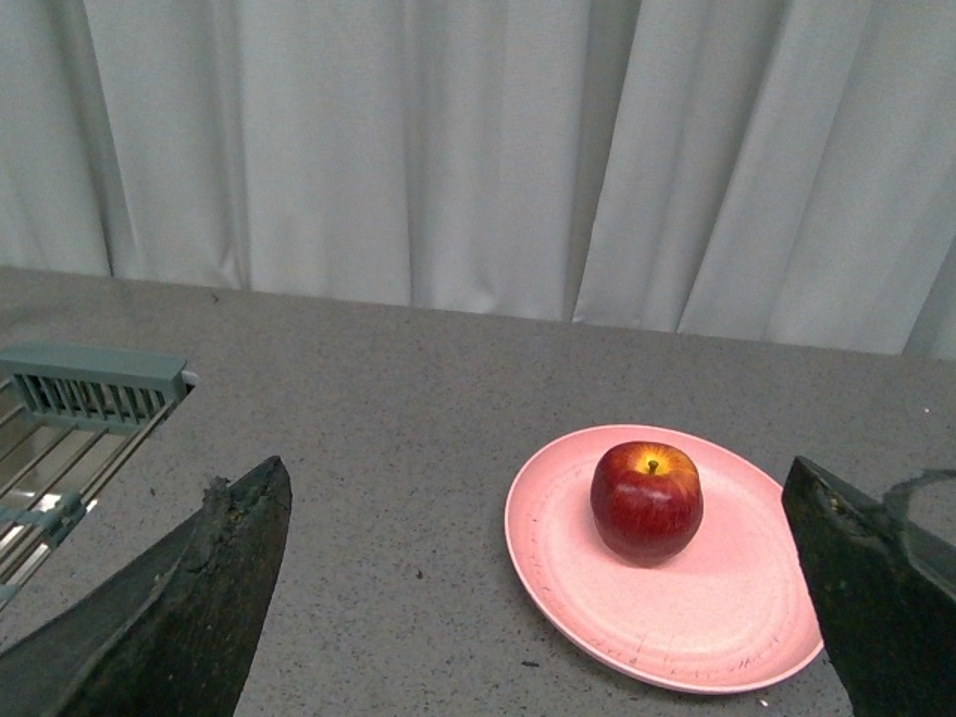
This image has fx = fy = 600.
For a two-finger grasp, how wide is the apple? 74 millimeters
